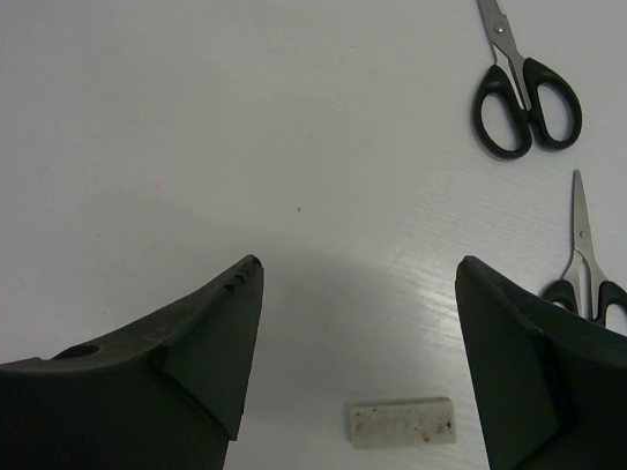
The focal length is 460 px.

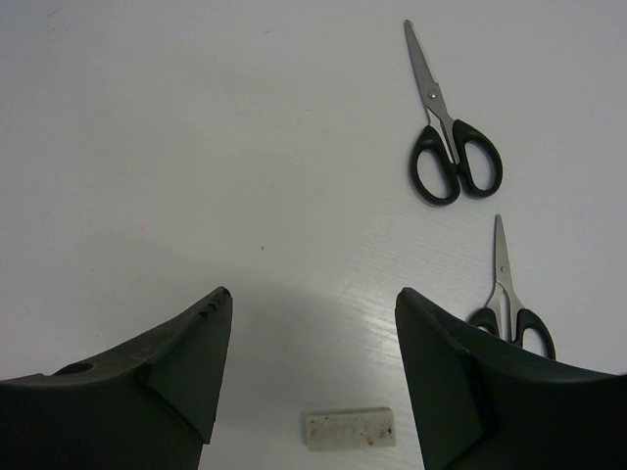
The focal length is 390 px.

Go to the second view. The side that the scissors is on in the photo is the right.
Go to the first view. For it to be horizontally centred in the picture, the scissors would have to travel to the left.
